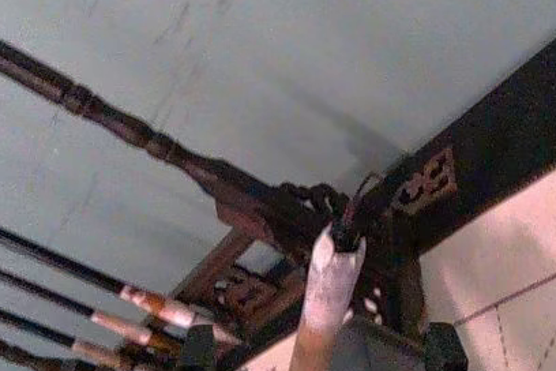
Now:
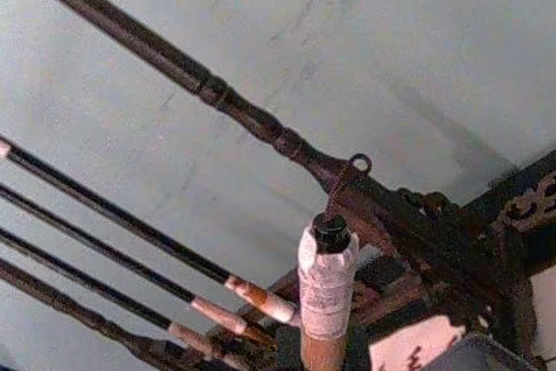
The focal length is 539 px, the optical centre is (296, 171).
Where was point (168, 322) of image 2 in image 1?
[71, 340]
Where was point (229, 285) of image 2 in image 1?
[125, 295]
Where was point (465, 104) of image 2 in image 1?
[350, 95]
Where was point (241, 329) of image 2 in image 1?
[146, 338]
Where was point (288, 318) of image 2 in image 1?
[189, 321]
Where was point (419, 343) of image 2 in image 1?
hidden
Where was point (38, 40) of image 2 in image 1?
out of view
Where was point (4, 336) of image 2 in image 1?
out of view
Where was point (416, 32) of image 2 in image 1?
[294, 28]
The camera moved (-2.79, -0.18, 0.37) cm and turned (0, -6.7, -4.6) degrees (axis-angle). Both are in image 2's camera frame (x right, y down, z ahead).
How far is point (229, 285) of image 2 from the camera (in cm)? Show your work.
Match in image 1: (125, 295)
Lens distortion: small
With the camera's turn undone = (125, 295) rotated by (0, 6.7, 4.6) degrees = (183, 280)
Parallax in x = 183 − 229 = -46 px
Pixels from centre = 183 − 296 = -113 px
Depth = (focal length × move right − pixels from centre × move ahead) ÷ parallax = (539 × (-2.79) − (-113) × 0.37) ÷ (-46) = (-1503.81 − (-41.81)) ÷ (-46) = -1462 ÷ (-46) = 31.8 cm
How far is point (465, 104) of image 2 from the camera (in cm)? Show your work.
Match in image 1: (350, 95)
Lens distortion: small
With the camera's turn undone = (350, 95) rotated by (0, 6.7, 4.6) degrees = (421, 101)
Parallax in x = 421 − 465 = -44 px
Pixels from centre = 421 − 296 = 125 px
Depth = (focal length × move right − pixels from centre × move ahead) ÷ parallax = (539 × (-2.79) − 125 × 0.37) ÷ (-44) = (-1503.81 − 46.25) ÷ (-44) = -1550.06 ÷ (-44) = 35.2 cm
